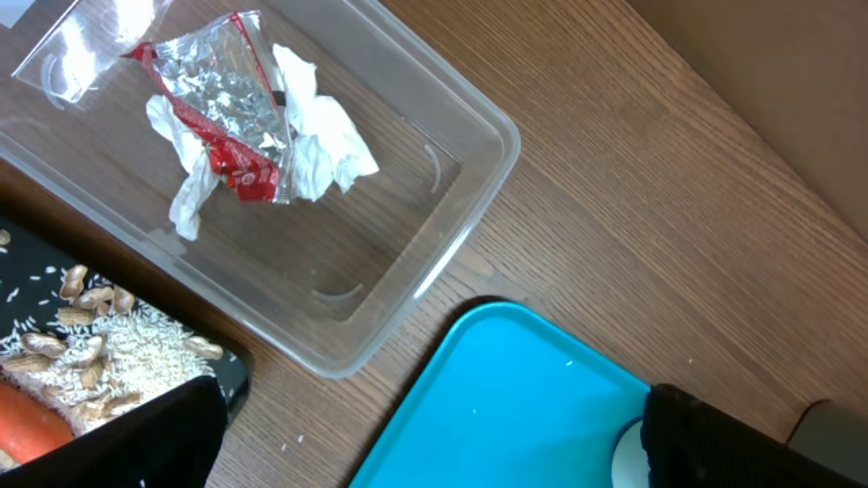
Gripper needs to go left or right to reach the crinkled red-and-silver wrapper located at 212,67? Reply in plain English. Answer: For the crinkled red-and-silver wrapper located at 212,67, it's left.
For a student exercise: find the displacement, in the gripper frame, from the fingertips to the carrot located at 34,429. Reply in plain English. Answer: Looks like 26.1cm to the left, 16.1cm down and 13.1cm forward.
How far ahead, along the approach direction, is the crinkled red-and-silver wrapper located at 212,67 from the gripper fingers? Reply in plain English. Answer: Estimated 22.1cm.
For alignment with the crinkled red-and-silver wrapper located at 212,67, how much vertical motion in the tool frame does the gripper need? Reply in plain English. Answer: Nudge it 5.2cm up.
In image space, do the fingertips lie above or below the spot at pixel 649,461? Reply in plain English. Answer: The fingertips appear above the spot at pixel 649,461 in the image.
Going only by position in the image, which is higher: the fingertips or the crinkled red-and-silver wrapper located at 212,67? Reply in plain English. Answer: In the image, the crinkled red-and-silver wrapper located at 212,67 appears higher than the fingertips.
